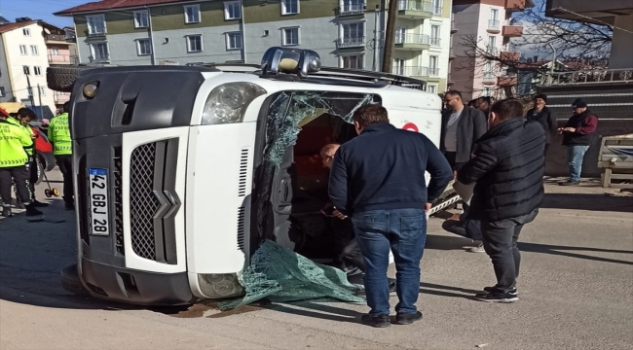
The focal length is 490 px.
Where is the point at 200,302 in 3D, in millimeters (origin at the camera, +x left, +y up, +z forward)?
(935, -1029, 3939)

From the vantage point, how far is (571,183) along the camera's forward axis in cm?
924

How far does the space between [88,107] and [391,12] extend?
10.2 metres

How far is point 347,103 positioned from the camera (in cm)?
421

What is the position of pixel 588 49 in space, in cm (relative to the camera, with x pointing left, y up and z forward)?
(-1094, 507, 1970)

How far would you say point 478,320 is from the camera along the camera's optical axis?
140 inches

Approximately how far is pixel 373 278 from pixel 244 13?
1600 inches

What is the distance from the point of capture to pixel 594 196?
8117mm

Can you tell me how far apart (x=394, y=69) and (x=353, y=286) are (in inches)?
1594

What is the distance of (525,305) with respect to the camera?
12.6ft

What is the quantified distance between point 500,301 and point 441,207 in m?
1.95

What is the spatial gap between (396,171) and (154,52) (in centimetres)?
4653

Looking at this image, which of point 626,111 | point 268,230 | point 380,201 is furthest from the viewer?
point 626,111

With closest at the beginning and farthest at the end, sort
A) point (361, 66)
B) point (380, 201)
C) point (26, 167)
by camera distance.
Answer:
point (380, 201) < point (26, 167) < point (361, 66)

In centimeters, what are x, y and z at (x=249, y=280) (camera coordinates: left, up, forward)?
(50, -79, 365)

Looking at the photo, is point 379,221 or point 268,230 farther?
point 268,230

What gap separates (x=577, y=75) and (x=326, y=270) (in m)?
11.0

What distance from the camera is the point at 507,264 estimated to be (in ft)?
12.5

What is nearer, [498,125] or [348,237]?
[498,125]

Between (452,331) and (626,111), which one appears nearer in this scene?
(452,331)

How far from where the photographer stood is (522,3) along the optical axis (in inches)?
844

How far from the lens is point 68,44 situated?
6219 cm

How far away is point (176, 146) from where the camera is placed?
318cm
